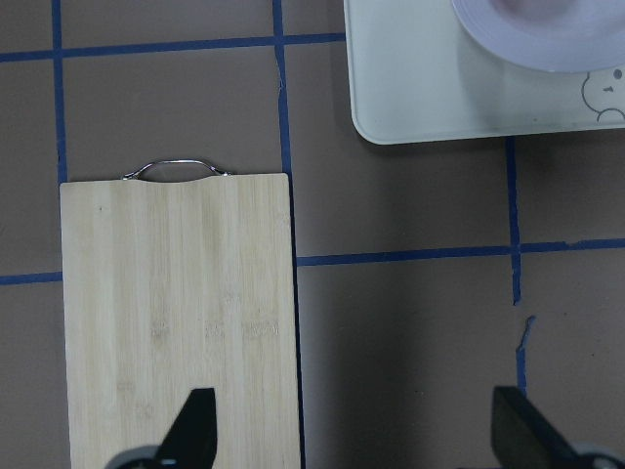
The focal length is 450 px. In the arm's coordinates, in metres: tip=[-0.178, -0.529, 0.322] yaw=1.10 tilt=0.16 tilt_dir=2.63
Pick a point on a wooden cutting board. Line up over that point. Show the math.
Wooden cutting board: at (179, 269)
Going straight down, the gripper lands at: (328, 304)
Gap right in the image ≈ -0.155 m
Gap up in the image ≈ 0.041 m
Image right, in the arm's axes = (cos(yaw), sin(yaw)) = (cos(1.10), sin(1.10)) = (0.454, 0.891)
Image up, in the arm's axes = (-sin(yaw), cos(yaw)) = (-0.891, 0.454)
Move = gap right × image right + gap up × image up = -0.155 × (0.454, 0.891) + 0.041 × (-0.891, 0.454) = (-0.107, -0.119) m
Goal = tip + move = (-0.178, -0.529) + (-0.107, -0.119) = (-0.285, -0.648) m
Length of the move = √((-0.107)² + (-0.119)²) = 0.160 m
Already lined up (within 0.02 m)? 0.160 ≥ 0.02, so no
